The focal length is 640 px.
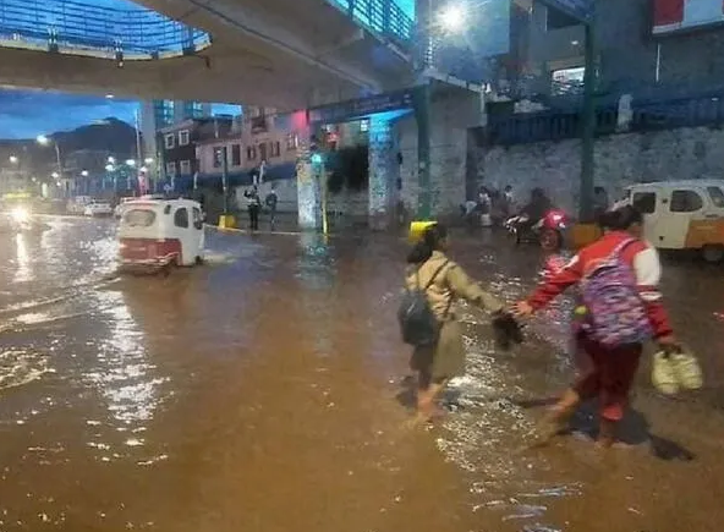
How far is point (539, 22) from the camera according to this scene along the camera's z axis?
34141mm

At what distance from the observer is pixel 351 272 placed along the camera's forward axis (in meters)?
15.1

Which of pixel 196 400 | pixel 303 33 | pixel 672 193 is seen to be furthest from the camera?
pixel 303 33

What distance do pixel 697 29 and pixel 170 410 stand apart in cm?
2911

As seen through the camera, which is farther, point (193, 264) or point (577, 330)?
point (193, 264)

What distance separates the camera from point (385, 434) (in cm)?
529

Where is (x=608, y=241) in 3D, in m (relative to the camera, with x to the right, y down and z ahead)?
(1.70, -0.17, 4.38)

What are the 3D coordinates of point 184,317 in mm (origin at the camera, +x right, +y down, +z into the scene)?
(-2876, 830, 10339)

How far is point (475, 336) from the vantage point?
8602 millimetres

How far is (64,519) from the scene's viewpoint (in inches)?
160

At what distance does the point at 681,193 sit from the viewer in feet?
48.2

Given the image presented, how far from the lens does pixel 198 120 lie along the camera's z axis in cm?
5883

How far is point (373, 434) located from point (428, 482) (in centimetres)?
95

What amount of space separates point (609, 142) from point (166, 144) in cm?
4950

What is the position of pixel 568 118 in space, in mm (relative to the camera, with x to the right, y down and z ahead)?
(8303, -5962, 25505)

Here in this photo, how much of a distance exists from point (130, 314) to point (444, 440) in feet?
23.7

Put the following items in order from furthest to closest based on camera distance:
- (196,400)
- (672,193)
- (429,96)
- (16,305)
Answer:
(429,96) > (672,193) > (16,305) > (196,400)

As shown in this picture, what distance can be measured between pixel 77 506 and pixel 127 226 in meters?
11.6

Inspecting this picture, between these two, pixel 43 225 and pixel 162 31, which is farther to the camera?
pixel 43 225

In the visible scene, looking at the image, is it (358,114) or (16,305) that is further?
(358,114)

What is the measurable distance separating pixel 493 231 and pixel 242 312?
15598 mm

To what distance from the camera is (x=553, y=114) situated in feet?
84.9

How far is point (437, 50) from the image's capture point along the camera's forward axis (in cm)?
2518
